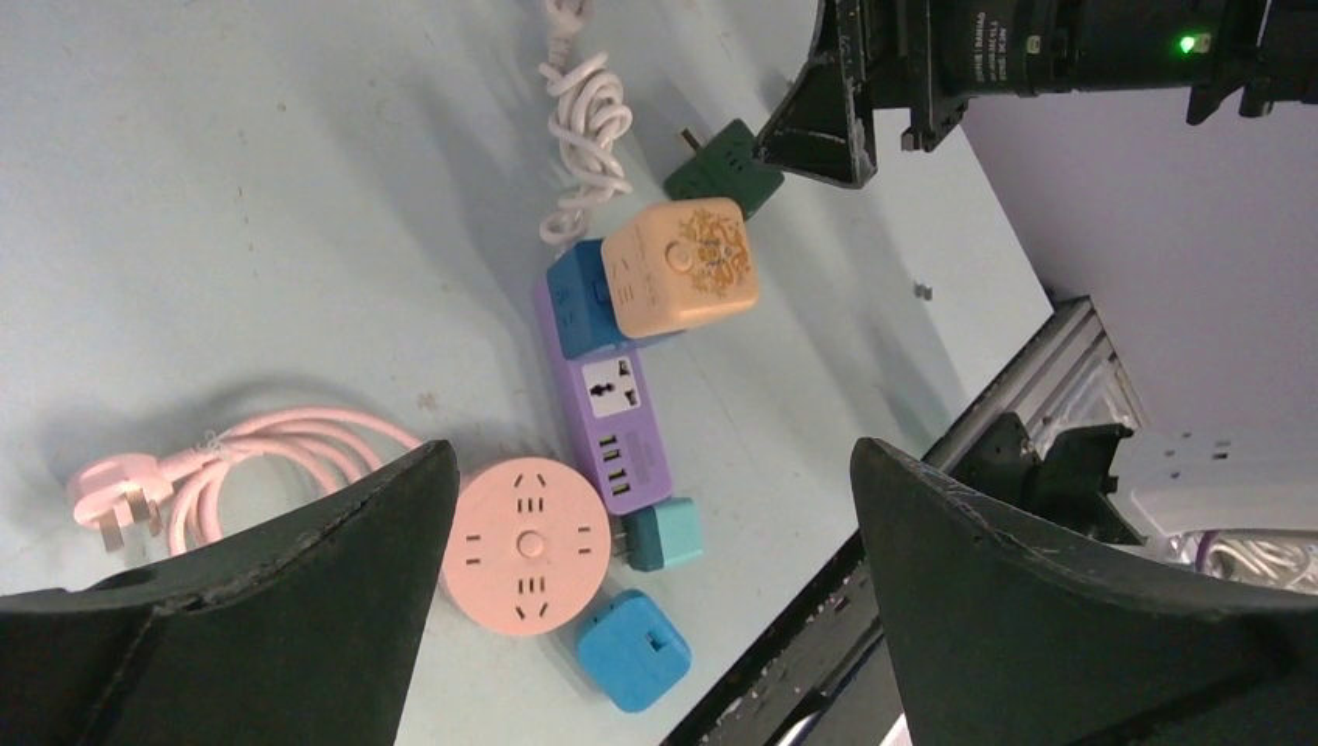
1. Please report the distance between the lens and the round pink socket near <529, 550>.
382mm
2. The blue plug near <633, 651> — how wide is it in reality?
56mm
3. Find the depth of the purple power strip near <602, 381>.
420mm
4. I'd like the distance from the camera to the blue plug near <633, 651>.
409mm
